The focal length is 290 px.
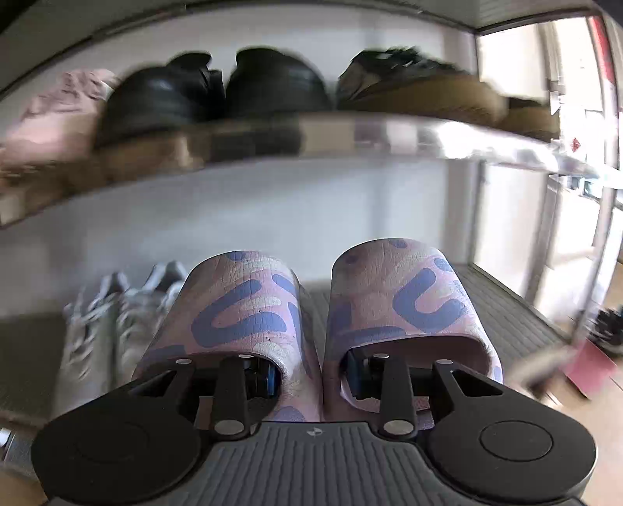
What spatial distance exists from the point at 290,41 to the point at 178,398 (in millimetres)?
528

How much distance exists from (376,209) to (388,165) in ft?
0.250

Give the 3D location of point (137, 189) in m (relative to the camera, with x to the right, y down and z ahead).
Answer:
(-0.291, -0.135, 0.387)

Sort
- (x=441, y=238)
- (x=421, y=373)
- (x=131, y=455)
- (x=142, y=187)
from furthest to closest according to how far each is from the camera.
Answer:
(x=441, y=238)
(x=142, y=187)
(x=421, y=373)
(x=131, y=455)

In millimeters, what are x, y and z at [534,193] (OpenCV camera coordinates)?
(512, -187, 515)

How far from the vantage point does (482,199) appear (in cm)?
49.9

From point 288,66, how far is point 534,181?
582 millimetres

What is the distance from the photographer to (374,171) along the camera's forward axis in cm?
43.4

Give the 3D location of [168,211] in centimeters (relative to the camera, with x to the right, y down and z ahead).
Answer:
(-23.8, -9.7, 40.9)

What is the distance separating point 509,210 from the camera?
0.525 m

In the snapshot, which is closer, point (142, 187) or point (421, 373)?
point (421, 373)

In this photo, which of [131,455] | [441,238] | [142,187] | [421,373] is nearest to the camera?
[131,455]

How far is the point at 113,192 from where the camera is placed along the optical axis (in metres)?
0.382

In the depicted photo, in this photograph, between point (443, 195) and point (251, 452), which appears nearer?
point (251, 452)

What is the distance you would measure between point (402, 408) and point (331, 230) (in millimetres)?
416

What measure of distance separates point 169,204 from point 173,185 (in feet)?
0.101

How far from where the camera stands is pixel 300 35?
0.370 meters

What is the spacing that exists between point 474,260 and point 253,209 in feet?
1.514

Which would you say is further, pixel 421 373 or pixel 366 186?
pixel 366 186

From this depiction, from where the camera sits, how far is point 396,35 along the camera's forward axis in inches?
15.22

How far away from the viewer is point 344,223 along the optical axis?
1.520 ft

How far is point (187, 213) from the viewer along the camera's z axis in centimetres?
41.5

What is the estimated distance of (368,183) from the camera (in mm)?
440
